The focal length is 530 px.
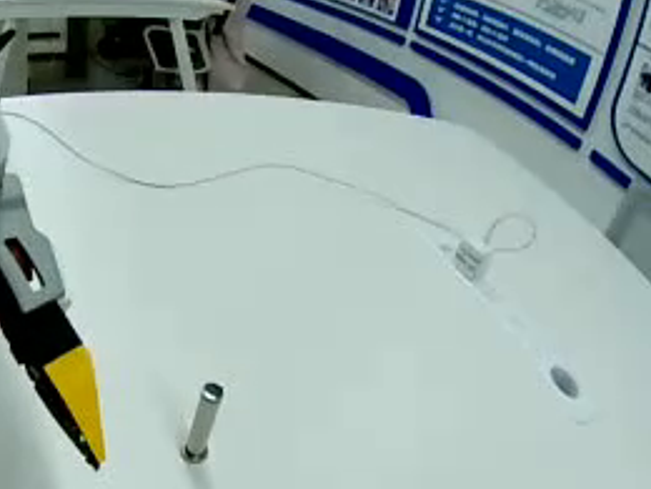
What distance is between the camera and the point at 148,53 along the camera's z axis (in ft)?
7.583

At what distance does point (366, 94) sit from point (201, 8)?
1.413 m

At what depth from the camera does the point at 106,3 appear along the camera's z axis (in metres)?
1.828

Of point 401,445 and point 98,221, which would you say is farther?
point 98,221

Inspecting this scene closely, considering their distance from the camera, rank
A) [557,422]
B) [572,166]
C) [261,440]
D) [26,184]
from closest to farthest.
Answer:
[261,440] < [557,422] < [26,184] < [572,166]

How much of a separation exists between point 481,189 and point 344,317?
53.8 centimetres

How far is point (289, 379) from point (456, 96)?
259.3 centimetres

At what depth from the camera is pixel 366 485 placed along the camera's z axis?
0.311 m

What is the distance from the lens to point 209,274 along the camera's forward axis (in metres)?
0.437

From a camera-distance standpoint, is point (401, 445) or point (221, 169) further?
point (221, 169)

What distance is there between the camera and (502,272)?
0.644m

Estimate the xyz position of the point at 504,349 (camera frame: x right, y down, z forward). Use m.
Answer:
(0.182, 0.092, 0.501)

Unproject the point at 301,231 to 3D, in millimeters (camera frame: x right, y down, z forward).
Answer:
(-24, -13, 548)

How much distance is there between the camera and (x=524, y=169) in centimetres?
115.4

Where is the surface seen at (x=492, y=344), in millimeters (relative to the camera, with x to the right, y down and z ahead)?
(167, 87, 498)

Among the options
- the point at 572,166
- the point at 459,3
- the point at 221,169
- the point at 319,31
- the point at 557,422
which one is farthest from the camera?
the point at 319,31

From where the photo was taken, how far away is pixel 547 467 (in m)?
0.386

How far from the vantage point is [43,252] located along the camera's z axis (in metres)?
0.194

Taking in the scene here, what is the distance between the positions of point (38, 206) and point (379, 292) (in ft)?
1.093

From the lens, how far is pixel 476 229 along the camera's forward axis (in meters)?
0.727

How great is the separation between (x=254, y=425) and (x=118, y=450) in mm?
89

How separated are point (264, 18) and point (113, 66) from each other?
6.230 feet

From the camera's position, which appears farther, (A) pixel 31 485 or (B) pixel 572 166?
(B) pixel 572 166
